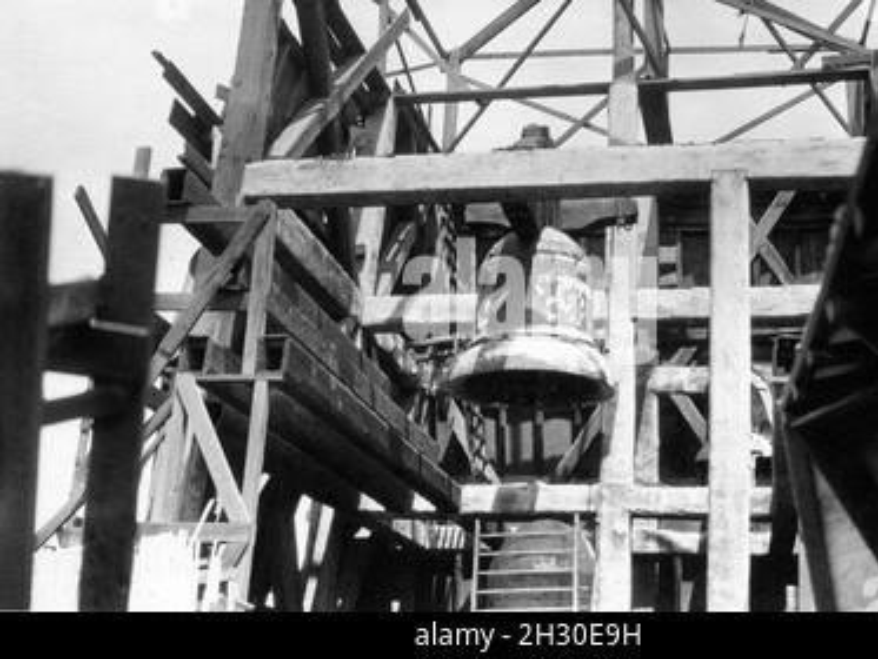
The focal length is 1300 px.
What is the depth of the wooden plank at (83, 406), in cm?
305.3
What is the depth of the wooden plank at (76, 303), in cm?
293.2
